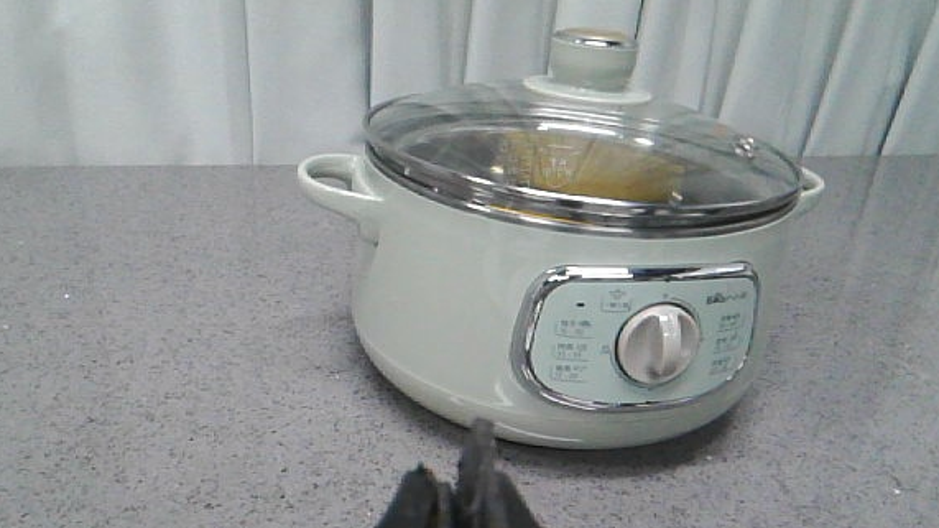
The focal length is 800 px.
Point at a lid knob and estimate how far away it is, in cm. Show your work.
Position in the image: (592, 60)
Edge pixels: (550, 53), (633, 65)
Apparent size = √((633 - 550)² + (65 - 53)²) = 84 px
Real size ≈ 4.3 cm
Depth = focal length · real size / apparent size = 800 · 4.3 / 84 = 41.0 cm
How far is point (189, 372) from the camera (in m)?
0.472
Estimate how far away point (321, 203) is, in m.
0.407
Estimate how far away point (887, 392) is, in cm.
50.5
